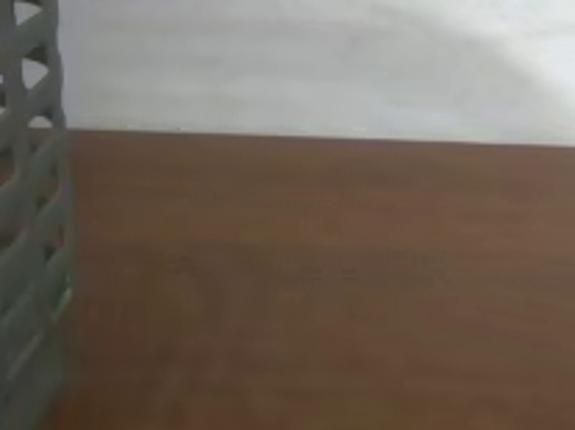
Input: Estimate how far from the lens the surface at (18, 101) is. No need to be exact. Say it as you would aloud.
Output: Three hundred twenty-four millimetres
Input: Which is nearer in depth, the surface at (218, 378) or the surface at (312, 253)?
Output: The surface at (218, 378)
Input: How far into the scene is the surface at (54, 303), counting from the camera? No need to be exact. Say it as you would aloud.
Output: Three hundred eighty-six millimetres
